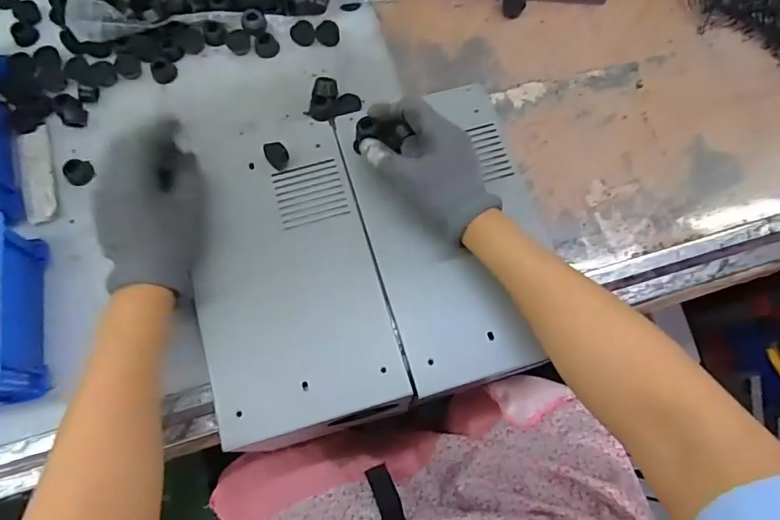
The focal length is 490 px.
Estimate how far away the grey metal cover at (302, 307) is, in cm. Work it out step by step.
Edges: (247, 131), (320, 434)
Physical span ≈ 27.3 cm
Span in pixels = √((320 - 247)² + (434 - 131)²) = 312 px
Depth = focal length · physical span / span in pixels = 490 · 27.3 / 312 = 42.9 cm
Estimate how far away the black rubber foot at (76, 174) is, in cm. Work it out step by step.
Edges: (62, 173), (95, 173)
Physical span ≈ 3.1 cm
Span in pixels = 95 - 62 = 33 px
Depth = focal length · physical span / span in pixels = 490 · 3.1 / 33 = 46.0 cm
